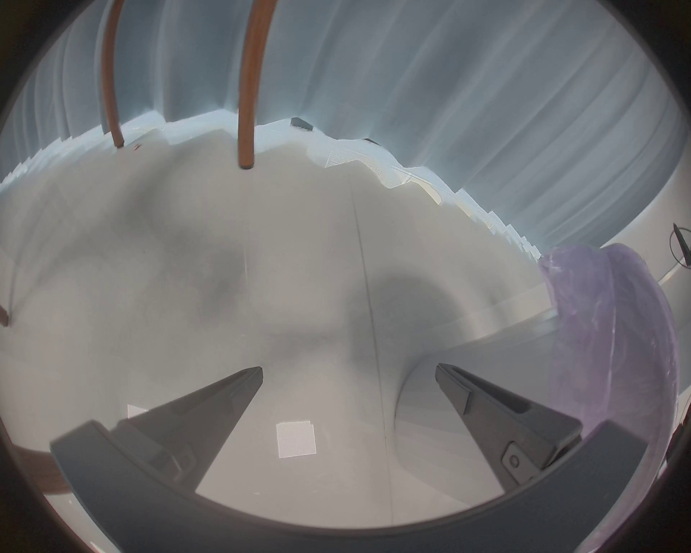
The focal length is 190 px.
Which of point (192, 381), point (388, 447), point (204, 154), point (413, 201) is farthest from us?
point (413, 201)

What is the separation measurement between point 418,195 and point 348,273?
13.07 inches

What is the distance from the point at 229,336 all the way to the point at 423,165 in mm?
621

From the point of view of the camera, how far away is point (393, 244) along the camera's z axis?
0.995 ft

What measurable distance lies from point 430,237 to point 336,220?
204 mm

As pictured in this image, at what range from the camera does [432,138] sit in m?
0.370

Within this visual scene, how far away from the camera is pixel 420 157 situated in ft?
1.421

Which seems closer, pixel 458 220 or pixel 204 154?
pixel 204 154

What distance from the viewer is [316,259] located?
9.20 inches

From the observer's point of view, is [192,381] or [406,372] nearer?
[192,381]

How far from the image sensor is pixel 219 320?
0.517 ft

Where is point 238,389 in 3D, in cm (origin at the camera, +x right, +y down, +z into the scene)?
(-4.8, 4.9, 6.7)

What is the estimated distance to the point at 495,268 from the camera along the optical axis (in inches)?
17.01

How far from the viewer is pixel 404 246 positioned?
0.312 m

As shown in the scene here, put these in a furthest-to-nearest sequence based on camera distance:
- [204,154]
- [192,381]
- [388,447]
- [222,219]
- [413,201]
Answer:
1. [413,201]
2. [204,154]
3. [222,219]
4. [388,447]
5. [192,381]

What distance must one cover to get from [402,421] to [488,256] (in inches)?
19.02

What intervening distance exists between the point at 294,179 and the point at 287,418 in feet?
1.105

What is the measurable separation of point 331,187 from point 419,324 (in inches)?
10.84

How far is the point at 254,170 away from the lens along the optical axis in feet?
0.894

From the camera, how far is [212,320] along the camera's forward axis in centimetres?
15.5

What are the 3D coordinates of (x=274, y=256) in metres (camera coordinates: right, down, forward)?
(-0.085, -0.025, 0.212)

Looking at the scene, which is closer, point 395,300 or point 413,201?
point 395,300

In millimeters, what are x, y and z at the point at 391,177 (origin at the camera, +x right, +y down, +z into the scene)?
(112, -248, 423)
